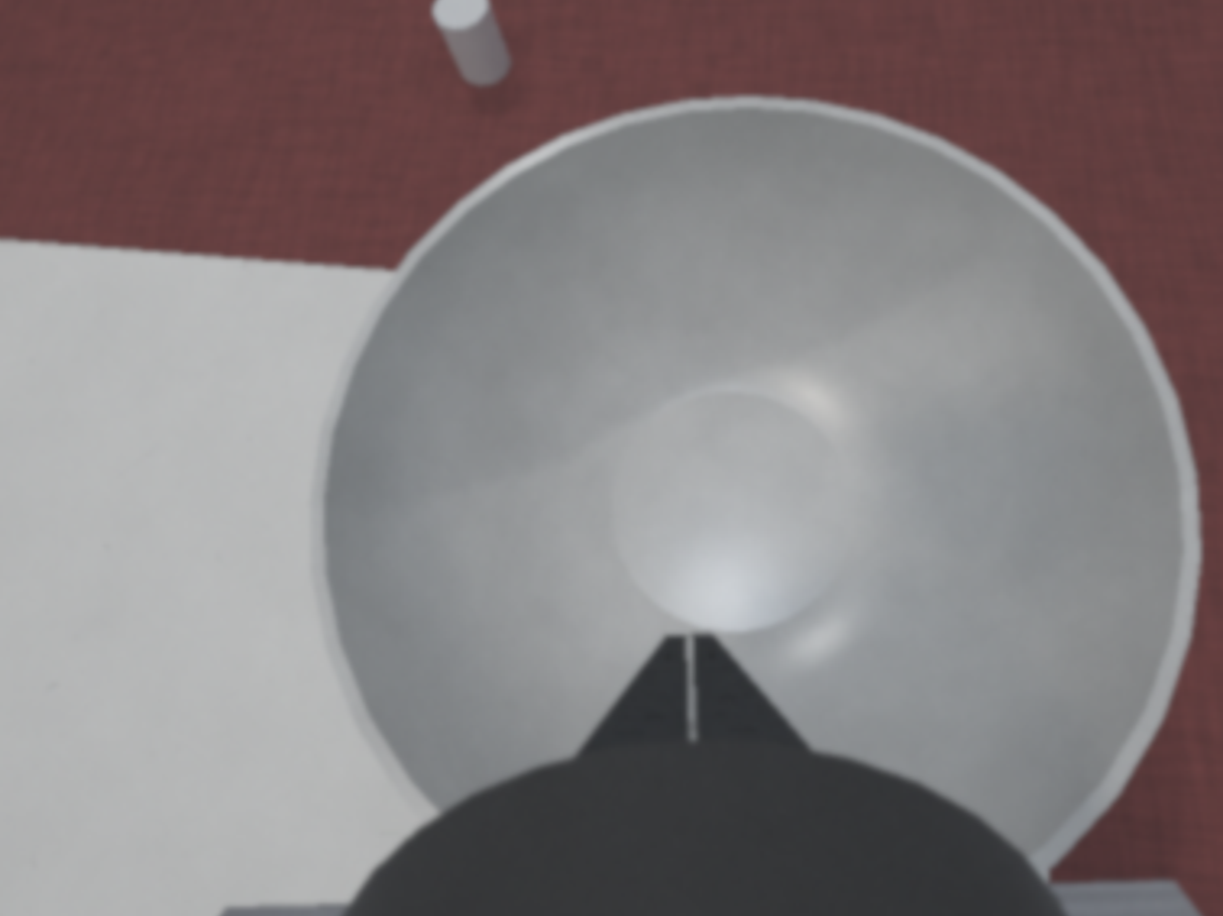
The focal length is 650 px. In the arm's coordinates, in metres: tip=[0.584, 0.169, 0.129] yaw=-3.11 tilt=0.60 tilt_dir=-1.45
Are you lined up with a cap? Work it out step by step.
Cap: pixel (473, 33)
Going straight down, the gripper lands at: (701, 636)
Error right in the image ≈ -0.076 m
Error up in the image ≈ 0.216 m
Image right, in the arm's axes = (cos(yaw), sin(yaw)) = (cos(-3.11), sin(-3.11)) = (-1.000, -0.032)
Image up, in the arm's axes = (-sin(yaw), cos(yaw)) = (0.032, -1.000)
Move = error right × image right + error up × image up = -0.076 × (-1.000, -0.032) + 0.216 × (0.032, -1.000) = (0.083, -0.214) m
Target = tip + move = (0.584, 0.169) + (0.083, -0.214) = (0.667, -0.045) m
Distance to move = √(0.083² + (-0.214)²) = 0.230 m
Lined up (within 0.02 m)? 0.230 ≥ 0.02, so no
